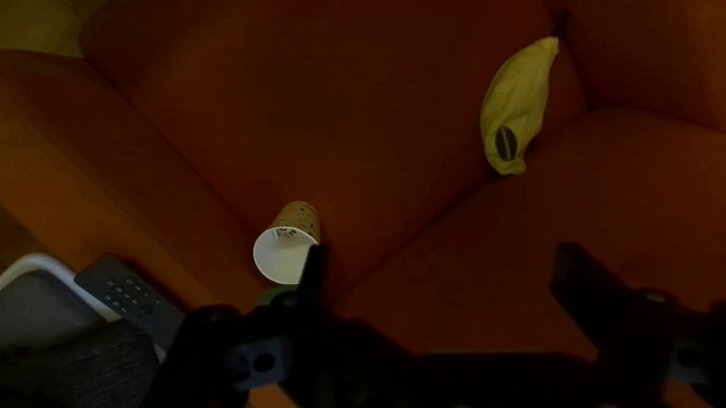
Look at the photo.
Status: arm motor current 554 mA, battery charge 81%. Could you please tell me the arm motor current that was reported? The reported arm motor current is 554 mA.
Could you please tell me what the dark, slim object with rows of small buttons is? A remote control.
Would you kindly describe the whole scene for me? The dimly lit photo looks down on a reddish-orange sofa with a patterned paper cup and a yellow banana-shaped item bearing a dark oval label. A dark remote control rests near a grey, light-rimmed object at the lower left. Black gripper parts reach in along the bottom edge.
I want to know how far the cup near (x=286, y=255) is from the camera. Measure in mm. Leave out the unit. 550
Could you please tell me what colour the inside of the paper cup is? White.
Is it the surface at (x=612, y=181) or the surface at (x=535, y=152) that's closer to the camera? surface at (x=612, y=181)
